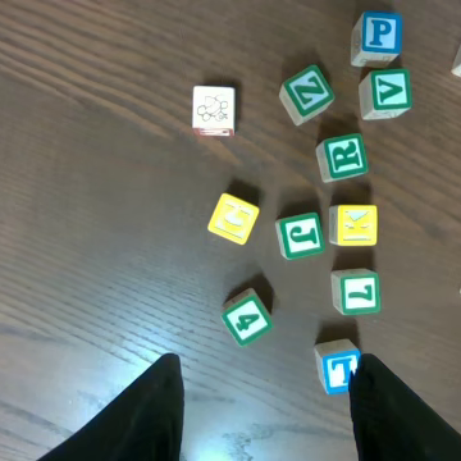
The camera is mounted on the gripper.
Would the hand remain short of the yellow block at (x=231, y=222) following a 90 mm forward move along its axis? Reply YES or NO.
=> YES
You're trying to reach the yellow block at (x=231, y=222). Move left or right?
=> left
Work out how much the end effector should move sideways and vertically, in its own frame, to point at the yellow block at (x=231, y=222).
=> 24 mm to the left, then 57 mm down
